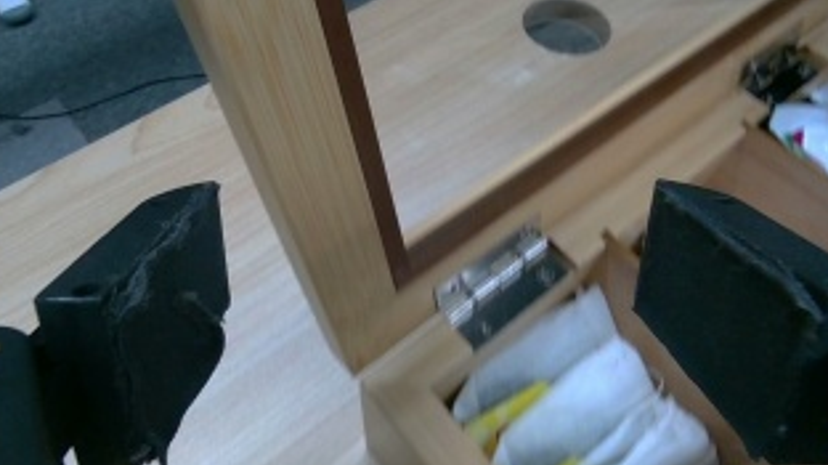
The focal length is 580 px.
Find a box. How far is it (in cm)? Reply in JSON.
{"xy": [436, 136], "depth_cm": 27.9}
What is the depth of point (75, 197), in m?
0.256
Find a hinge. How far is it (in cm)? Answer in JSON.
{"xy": [484, 296], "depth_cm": 15.2}
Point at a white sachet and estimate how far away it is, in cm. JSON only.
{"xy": [571, 330], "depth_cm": 17.0}
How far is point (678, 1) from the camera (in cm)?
33.8
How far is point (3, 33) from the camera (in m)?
1.286
